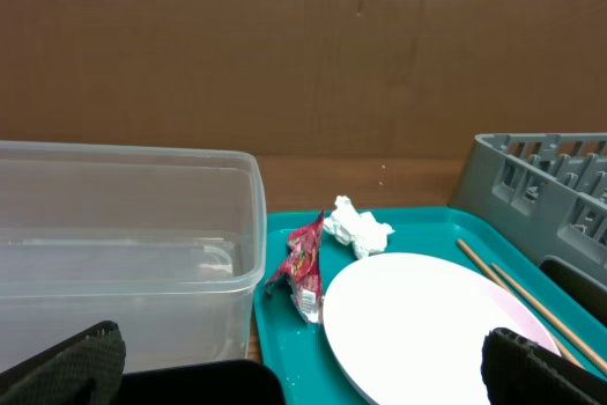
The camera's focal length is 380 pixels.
Would tapping the wooden chopstick seen at (579, 345) from the left move it closer to the middle of the image? Return JSON.
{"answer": "no"}
If the photo were flipped vertically, which side would the wooden chopstick seen at (579, 345) be on, right or left? Return JSON.
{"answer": "right"}
